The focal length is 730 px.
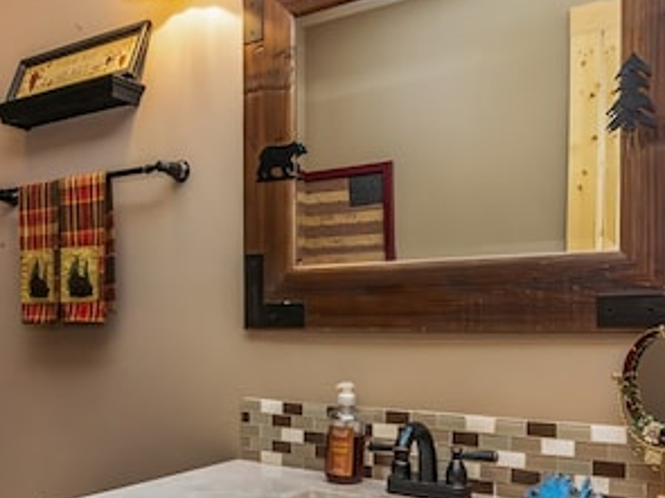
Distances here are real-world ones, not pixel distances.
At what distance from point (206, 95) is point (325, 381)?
2.45 feet

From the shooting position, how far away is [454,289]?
4.59 ft

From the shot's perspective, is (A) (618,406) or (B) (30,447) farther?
(B) (30,447)

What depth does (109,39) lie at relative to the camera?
197 centimetres

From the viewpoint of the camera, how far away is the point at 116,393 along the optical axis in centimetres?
187

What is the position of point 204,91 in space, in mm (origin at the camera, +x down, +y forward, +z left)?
(-371, 1789, 310)

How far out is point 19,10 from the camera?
2204mm

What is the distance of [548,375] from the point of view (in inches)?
51.1

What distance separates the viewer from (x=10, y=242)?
2152mm

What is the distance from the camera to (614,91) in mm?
1294

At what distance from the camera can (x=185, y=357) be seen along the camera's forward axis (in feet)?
5.78

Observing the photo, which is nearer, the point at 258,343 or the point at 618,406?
the point at 618,406

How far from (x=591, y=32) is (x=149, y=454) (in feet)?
4.44

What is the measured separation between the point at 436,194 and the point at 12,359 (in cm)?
138

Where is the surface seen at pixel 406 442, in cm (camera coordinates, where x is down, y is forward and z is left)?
(36, 132, -13)

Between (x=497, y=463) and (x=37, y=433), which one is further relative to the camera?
(x=37, y=433)

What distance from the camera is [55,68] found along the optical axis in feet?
6.73

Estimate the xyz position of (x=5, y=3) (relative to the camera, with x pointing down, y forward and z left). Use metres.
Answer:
(-0.73, 2.24, 0.98)

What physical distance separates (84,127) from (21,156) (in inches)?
11.0

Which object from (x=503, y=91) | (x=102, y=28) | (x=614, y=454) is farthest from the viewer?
(x=102, y=28)

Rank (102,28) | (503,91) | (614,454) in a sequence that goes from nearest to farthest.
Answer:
(614,454), (503,91), (102,28)

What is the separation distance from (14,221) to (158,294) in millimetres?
631

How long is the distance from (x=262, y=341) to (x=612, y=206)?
779mm
